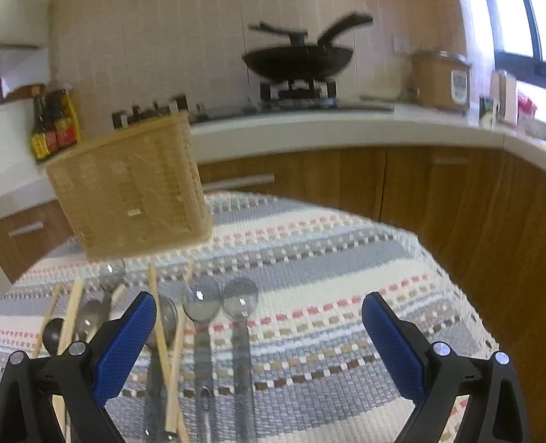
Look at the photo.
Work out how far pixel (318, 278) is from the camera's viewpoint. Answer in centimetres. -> 22.9 centimetres
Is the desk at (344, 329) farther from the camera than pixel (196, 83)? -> no
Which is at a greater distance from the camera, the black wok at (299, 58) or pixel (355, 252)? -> the black wok at (299, 58)
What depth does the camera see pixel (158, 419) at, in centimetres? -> 11.8 centimetres
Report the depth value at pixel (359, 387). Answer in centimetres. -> 13.6 centimetres
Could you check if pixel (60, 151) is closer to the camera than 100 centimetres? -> yes
